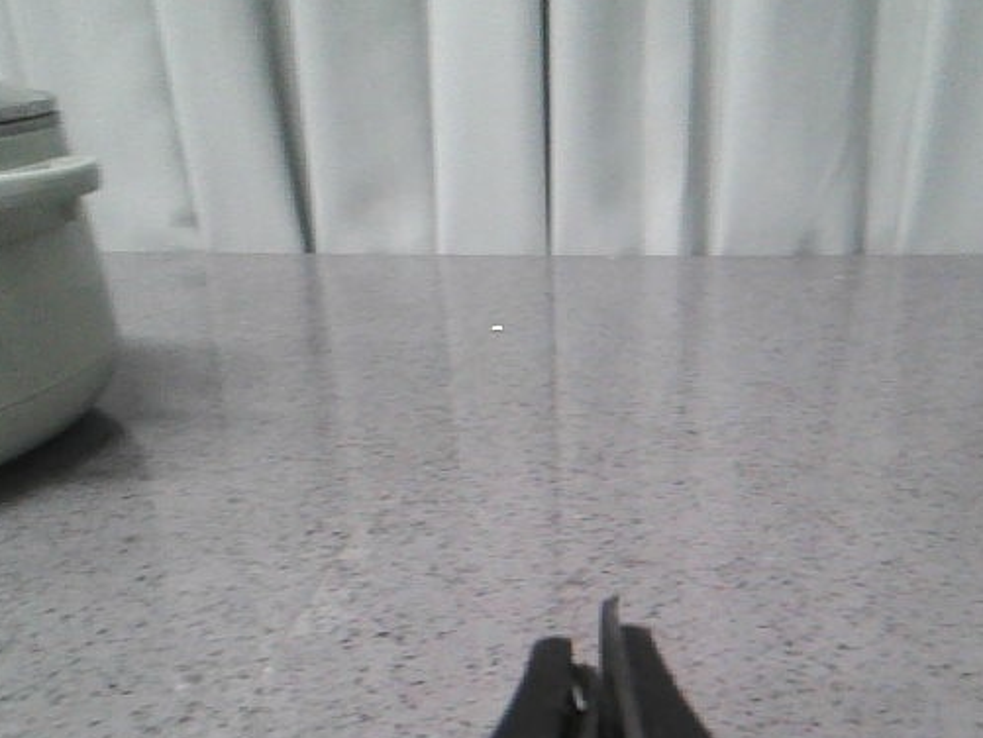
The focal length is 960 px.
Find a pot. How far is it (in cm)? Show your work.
Position in the image: (36, 328)
Edge pixels: (36, 91), (36, 442)
Apparent span = 442 - 91 = 351 px
Actual span ≈ 14.2 cm
Depth = focal length * actual span / apparent span = 960 * 14.2 / 351 = 38.8 cm
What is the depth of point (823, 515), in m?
0.358
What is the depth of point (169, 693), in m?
0.270
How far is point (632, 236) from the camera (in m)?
0.763
